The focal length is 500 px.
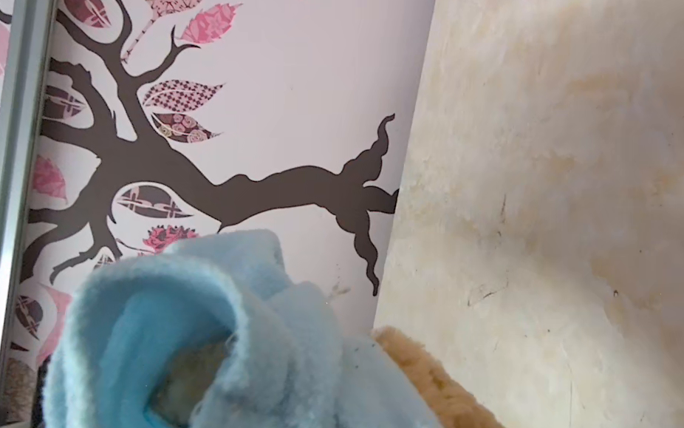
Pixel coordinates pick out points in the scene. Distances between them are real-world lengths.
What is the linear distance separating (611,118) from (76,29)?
0.62 metres

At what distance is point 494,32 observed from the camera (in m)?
0.45

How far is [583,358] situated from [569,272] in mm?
50

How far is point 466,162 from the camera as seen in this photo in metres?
0.47

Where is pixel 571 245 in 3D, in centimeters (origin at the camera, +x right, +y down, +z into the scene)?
(14.8, 1.9, 29.9)

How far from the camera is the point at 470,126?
477mm

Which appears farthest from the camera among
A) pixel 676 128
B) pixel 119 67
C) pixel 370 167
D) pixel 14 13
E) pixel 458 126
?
pixel 370 167

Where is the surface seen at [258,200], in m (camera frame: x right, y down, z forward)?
(-0.104, -0.020, 0.721)

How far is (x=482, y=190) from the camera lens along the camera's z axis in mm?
432

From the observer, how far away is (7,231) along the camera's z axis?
654 millimetres

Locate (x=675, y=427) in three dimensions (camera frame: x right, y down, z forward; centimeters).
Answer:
(15.4, 9.4, 20.9)

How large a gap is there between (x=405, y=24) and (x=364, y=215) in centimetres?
26.8

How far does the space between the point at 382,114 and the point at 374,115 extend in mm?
11

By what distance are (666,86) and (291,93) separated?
534 millimetres

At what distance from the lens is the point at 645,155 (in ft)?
0.80

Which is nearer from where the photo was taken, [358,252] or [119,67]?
[119,67]

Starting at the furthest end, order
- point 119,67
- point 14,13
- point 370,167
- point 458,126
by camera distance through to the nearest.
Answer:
point 370,167 → point 119,67 → point 14,13 → point 458,126

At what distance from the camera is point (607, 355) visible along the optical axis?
10.11 inches

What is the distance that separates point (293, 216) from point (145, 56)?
0.26 meters

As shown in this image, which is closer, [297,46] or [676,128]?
[676,128]

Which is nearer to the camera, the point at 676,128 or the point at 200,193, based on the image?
the point at 676,128

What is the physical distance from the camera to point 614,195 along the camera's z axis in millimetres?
265

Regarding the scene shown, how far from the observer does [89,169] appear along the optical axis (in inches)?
26.88
